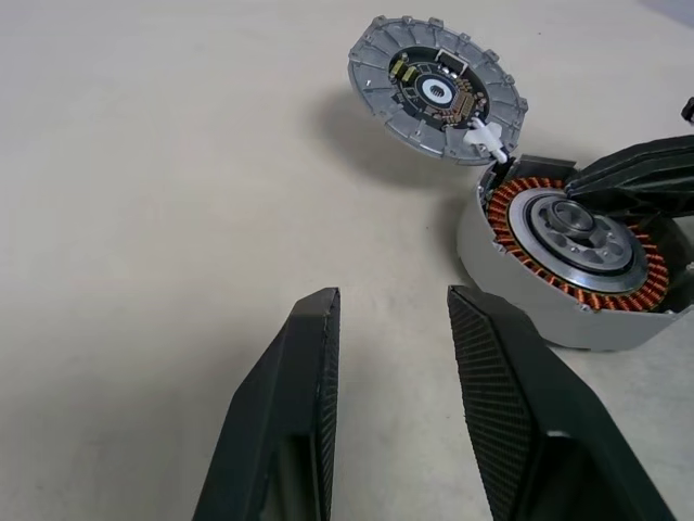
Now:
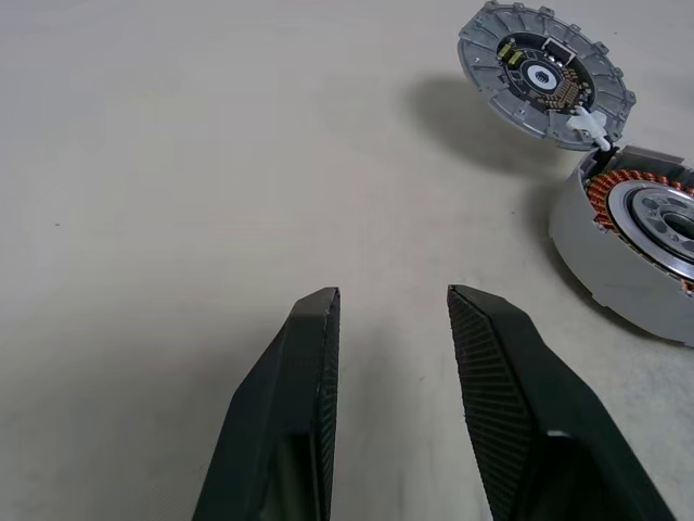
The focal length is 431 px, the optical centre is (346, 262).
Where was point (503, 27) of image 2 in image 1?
[394, 43]
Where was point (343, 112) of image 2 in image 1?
[240, 143]
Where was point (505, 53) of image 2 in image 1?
[398, 70]
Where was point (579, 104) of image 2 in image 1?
[475, 116]
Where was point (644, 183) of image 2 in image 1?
[542, 191]
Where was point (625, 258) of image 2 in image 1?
[524, 278]
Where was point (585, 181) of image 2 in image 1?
[486, 196]
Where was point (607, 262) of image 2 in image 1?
[510, 281]
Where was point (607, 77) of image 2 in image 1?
[500, 85]
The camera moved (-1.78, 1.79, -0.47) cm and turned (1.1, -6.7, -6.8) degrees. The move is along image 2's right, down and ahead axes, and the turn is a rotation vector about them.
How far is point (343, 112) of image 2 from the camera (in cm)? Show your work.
Match in image 1: (240, 143)
Lens distortion: small
Without the rotation = (240, 143) rotated by (-1.1, 6.7, 6.8) degrees = (306, 146)
Disparity in x = 306 − 343 = -37 px
Pixels from centre = 306 − 346 = -40 px
Depth = (focal length × move right − pixels from centre × move ahead) ÷ disparity = (431 × (-1.78) − (-40) × (-0.47)) ÷ (-37) = (-767.18 − 18.8) ÷ (-37) = -785.98 ÷ (-37) = 21.2 cm
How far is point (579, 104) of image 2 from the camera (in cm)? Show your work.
Match in image 1: (475, 116)
Lens distortion: small
Without the rotation = (475, 116) rotated by (-1.1, 6.7, 6.8) degrees = (548, 139)
Disparity in y = 139 − 104 = 35 px
Pixels from centre = 139 − 262 = -123 px
Depth = (focal length × move down − pixels from centre × move ahead) ÷ disparity = (431 × 1.79 − (-123) × (-0.47)) ÷ 35 = (771.49 − 57.81) ÷ 35 = 713.68 ÷ 35 = 20.4 cm
